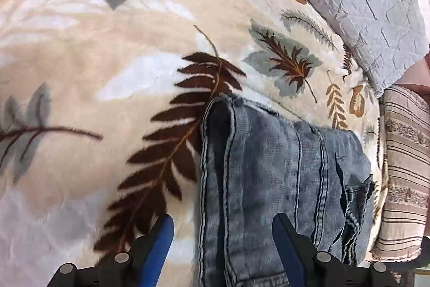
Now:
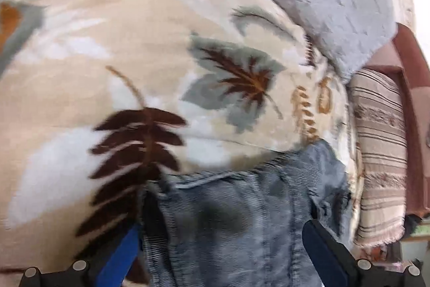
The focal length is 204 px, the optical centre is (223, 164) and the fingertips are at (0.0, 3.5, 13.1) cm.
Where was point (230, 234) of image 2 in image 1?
[272, 147]
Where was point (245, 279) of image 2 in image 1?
[278, 201]
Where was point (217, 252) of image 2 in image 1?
[260, 161]
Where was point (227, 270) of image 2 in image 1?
[265, 183]
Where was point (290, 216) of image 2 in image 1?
[319, 161]
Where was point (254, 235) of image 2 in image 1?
[289, 158]
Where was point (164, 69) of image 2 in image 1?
[231, 38]
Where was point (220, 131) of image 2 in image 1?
[268, 89]
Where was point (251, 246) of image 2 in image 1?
[286, 167]
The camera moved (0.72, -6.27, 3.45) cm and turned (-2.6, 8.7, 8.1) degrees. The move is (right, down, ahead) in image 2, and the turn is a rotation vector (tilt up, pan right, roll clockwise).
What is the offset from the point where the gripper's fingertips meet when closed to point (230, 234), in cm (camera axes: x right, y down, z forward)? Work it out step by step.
In image 1: (272, 147)
Lens distortion: small
Without the rotation = (272, 147) rotated by (2.6, -8.7, -8.1) degrees = (237, 134)
Disparity in y = 134 - 234 = -100 px
Pixels from centre = 134 - 164 = -30 px
Depth = (focal length * move down - pixels from centre * move ahead) / disparity = (204 * (-6.27) - (-30) * 3.45) / (-100) = (-1279.08 - (-103.5)) / (-100) = -1175.58 / (-100) = 11.8 cm
Right of the camera ≈ 0.5 cm
Down from the camera ≈ 4.2 cm
From the fingertips = (right, down, depth) - fingertips = (0.5, 4.2, 11.8) - (0.0, 3.5, 13.1) = (0.5, 0.7, -1.3) cm
Would closing now pinch that exact spot? yes
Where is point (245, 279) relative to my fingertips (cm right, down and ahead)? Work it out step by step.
In image 1: (278, 201)
Lens distortion: too large to triangulate
Estimated depth ≈ 12.5 cm
Right of the camera ≈ 1.6 cm
Down from the camera ≈ 8.0 cm
From the fingertips = (right, down, depth) - fingertips = (1.6, 8.0, 12.5) - (0.0, 3.5, 13.1) = (1.6, 4.5, -0.6) cm
Would closing now pinch that exact spot? no
